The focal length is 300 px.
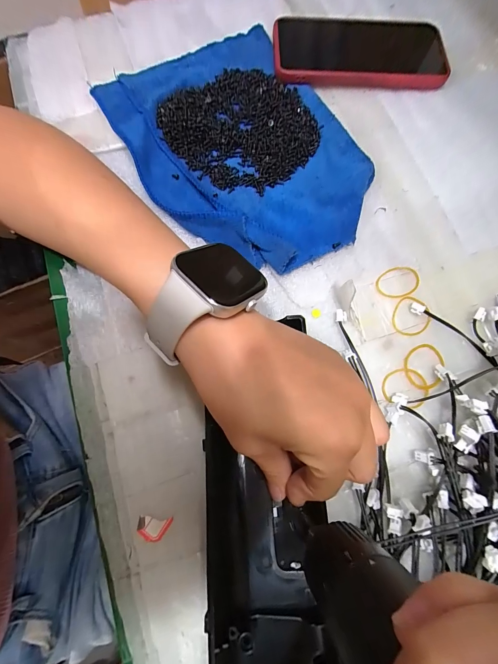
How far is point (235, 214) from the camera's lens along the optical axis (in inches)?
9.13

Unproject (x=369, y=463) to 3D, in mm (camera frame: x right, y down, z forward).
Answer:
(61, 67, 154)

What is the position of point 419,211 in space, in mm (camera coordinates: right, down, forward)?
(142, -101, 253)

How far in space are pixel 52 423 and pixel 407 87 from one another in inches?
19.87

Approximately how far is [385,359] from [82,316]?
0.747 feet

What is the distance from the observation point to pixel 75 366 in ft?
0.721

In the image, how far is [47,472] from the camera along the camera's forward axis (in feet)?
0.983

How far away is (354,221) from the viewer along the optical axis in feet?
0.779

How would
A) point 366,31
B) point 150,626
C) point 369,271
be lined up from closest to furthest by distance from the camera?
1. point 150,626
2. point 369,271
3. point 366,31

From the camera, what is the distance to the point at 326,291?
0.764 ft

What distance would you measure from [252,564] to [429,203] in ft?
0.984

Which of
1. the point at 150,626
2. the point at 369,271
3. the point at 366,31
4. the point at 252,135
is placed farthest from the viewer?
the point at 366,31

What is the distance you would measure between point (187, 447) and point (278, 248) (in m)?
0.156

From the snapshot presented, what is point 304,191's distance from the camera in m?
0.249

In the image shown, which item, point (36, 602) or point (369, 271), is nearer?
point (369, 271)

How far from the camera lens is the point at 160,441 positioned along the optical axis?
0.204 meters

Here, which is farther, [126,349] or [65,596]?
[65,596]

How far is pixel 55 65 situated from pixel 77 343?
0.283 meters

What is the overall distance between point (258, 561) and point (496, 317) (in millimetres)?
233

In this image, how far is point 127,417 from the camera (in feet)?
0.684

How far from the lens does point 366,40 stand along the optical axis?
0.298 m

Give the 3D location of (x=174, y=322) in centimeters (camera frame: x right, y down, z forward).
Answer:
(-3.5, -0.5, 14.2)
